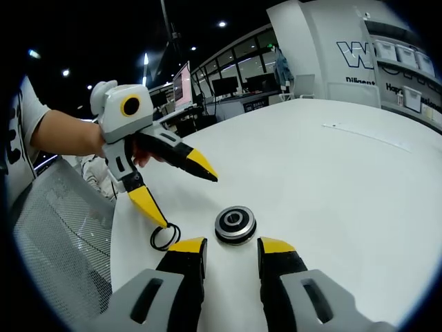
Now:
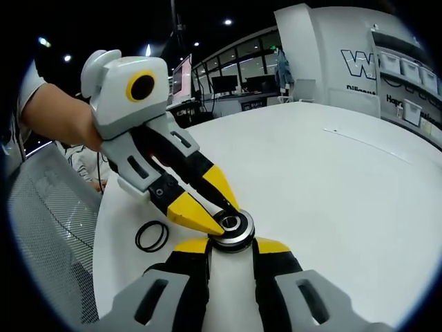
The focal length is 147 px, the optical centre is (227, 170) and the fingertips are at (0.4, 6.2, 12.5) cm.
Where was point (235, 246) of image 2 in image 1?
[237, 238]
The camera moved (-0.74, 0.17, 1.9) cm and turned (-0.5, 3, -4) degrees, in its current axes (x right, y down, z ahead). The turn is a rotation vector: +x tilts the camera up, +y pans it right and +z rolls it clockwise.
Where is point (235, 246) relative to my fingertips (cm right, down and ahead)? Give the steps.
Same point in image 1: (237, 238)
Lens distortion: small
Without the rotation = (237, 238) rotated by (0.5, -3, 4) degrees = (225, 237)
Shift in x = 225 − 235 = -10 px
Pixels from centre = 225 − 227 = -2 px
Depth = (focal length × move right − pixels from centre × move ahead) ÷ shift = (147 × (-0.74) − (-2) × 1.9) ÷ (-10) = (-108.78 − (-3.8)) ÷ (-10) = -104.98 ÷ (-10) = 10.5 cm
Right of the camera ≈ 0.6 cm
Down from the camera ≈ 6.0 cm
Offset = (right, down, depth) − fingertips = (0.6, 6.0, 10.5) − (0.4, 6.2, 12.5) = (0.2, -0.2, -2.0) cm
Between the fingers? yes
